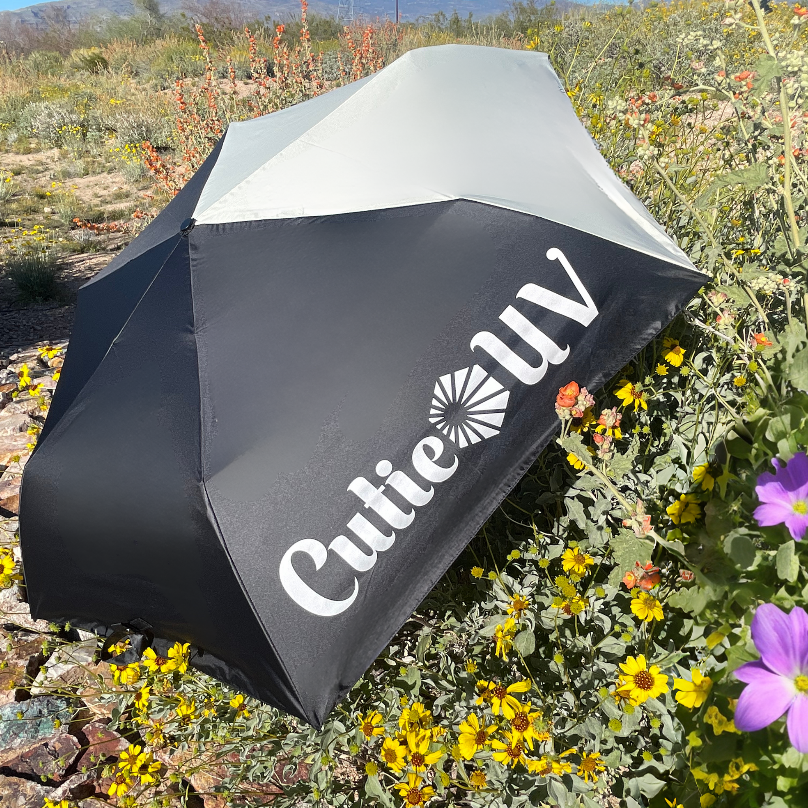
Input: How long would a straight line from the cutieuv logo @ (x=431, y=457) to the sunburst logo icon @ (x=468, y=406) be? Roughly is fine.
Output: 69 millimeters
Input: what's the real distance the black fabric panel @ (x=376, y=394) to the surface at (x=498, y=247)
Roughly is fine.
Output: 231 millimeters
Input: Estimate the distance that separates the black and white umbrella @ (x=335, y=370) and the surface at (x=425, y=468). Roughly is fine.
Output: 133 millimeters
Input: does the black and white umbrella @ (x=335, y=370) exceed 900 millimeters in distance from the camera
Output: No
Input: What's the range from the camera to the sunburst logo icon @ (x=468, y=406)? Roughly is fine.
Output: 727 millimeters
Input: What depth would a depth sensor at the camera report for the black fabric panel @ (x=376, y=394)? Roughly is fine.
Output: 711 millimeters
